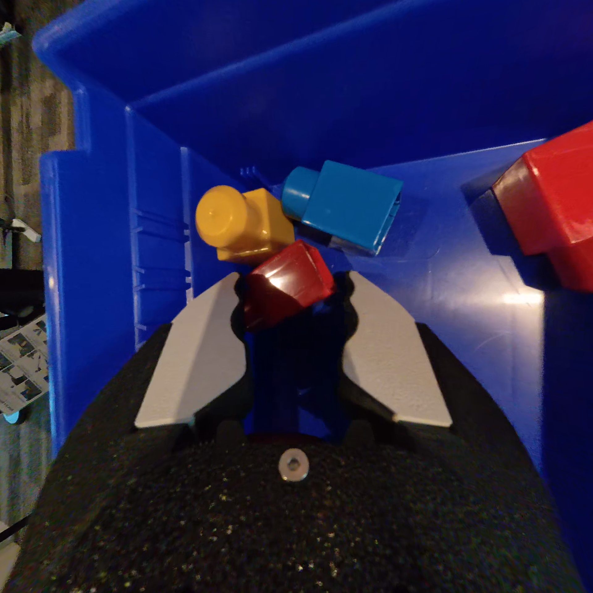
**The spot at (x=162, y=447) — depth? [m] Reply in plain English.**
Measured from the camera, the spot at (x=162, y=447) is 0.06 meters away.

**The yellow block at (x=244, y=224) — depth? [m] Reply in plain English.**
Measured from the camera, the yellow block at (x=244, y=224) is 0.11 meters away.

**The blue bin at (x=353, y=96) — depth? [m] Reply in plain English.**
Measured from the camera, the blue bin at (x=353, y=96) is 0.09 meters away.

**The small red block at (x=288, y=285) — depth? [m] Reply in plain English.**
Measured from the camera, the small red block at (x=288, y=285) is 0.12 meters away.

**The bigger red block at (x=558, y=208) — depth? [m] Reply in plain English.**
Measured from the camera, the bigger red block at (x=558, y=208) is 0.09 meters away.

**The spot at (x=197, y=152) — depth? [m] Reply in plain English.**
Measured from the camera, the spot at (x=197, y=152) is 0.12 meters away.

